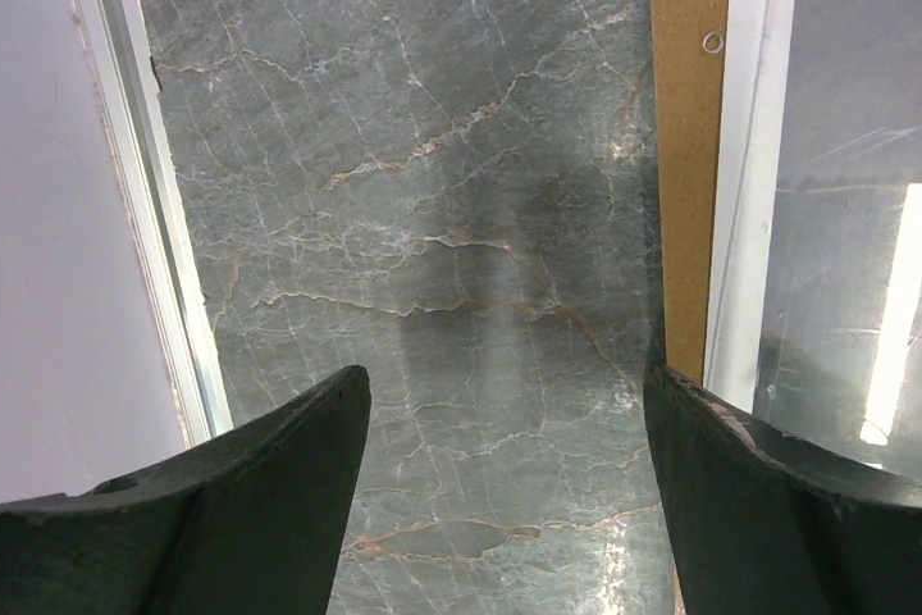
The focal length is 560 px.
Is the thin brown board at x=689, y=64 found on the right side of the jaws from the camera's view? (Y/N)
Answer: Y.
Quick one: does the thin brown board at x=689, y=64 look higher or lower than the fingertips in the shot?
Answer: Higher.
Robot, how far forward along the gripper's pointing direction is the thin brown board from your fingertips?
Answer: About 1.5 inches.
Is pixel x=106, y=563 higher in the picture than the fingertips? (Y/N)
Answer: N.
